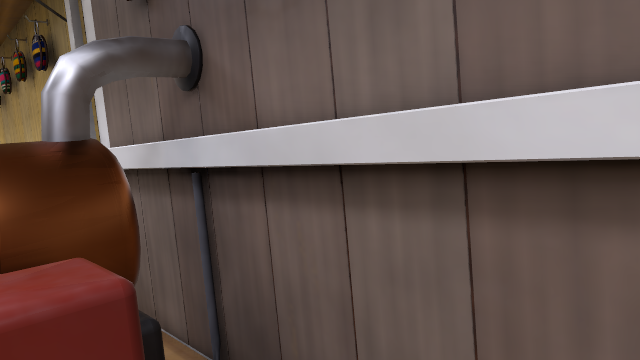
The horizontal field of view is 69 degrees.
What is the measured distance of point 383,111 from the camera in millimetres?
400

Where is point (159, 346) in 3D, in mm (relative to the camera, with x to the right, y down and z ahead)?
(-170, 177, 494)

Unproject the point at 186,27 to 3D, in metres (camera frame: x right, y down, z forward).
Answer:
(-0.180, -0.205, 0.627)

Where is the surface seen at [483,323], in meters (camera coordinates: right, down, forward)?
(0.124, 0.109, 0.354)

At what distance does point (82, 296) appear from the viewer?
30.8 centimetres

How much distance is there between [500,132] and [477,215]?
0.076 m

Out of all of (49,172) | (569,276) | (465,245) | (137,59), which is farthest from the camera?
(137,59)

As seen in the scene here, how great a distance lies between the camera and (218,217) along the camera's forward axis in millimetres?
643

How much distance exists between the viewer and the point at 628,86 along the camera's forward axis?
9.44 inches

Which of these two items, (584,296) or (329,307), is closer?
(584,296)

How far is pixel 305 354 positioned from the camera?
1.745 ft

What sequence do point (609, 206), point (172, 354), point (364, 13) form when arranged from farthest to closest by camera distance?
1. point (172, 354)
2. point (364, 13)
3. point (609, 206)

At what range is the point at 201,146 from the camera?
59.3 centimetres

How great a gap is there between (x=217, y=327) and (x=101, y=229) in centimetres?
26.8

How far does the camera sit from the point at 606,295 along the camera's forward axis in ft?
0.941

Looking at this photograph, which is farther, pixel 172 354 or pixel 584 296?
pixel 172 354

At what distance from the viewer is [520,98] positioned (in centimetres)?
28.2

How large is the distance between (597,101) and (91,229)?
0.450 metres

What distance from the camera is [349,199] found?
0.445 metres

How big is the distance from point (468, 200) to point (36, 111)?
56.90 inches

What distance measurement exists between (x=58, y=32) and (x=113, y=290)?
102.4cm

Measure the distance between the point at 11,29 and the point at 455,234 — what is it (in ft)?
5.491
